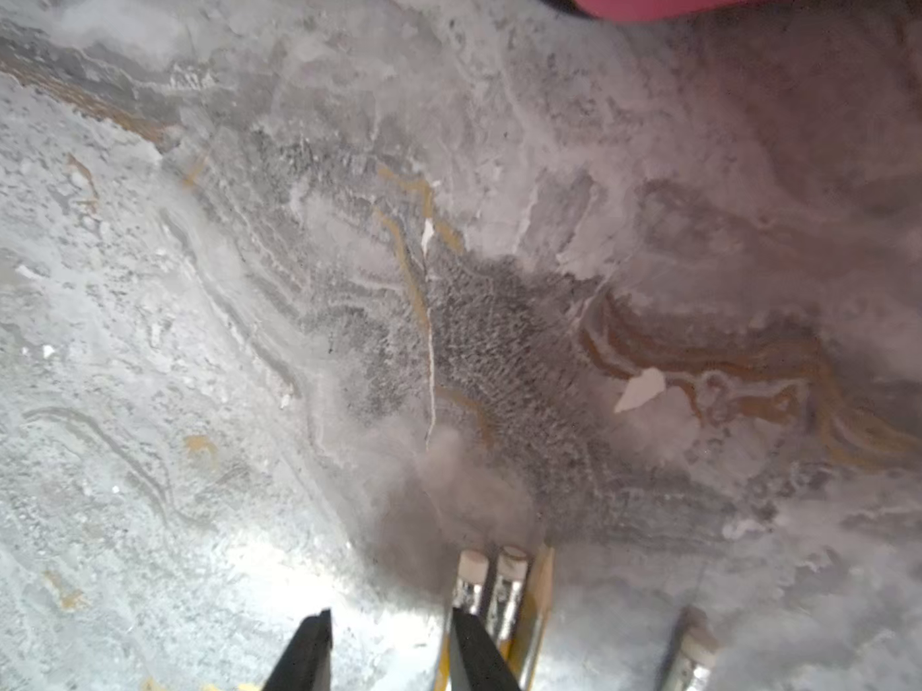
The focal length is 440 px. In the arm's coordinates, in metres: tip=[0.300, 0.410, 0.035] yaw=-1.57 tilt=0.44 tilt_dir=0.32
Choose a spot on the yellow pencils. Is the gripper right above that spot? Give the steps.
Yellow pencils: pixel (507, 598)
Going straight down, the gripper lands at: (409, 586)
Gap right in the image ≈ 0.026 m
Gap up in the image ≈ -0.001 m
Image right, in the arm's axes = (cos(yaw), sin(yaw)) = (cos(-1.57), sin(-1.57)) = (0.001, -1.000)
Image up, in the arm's axes = (-sin(yaw), cos(yaw)) = (1.000, 0.001)
Move = gap right × image right + gap up × image up = 0.026 × (0.001, -1.000) + (-0.001) × (1.000, 0.001) = (-0.001, -0.026) m
Target = tip + move = (0.300, 0.410) + (-0.001, -0.026) = (0.299, 0.384) m
Distance to move = √((-0.001)² + (-0.026)²) = 0.026 m
Lined up (within 0.02 m)? 0.026 ≥ 0.02, so no
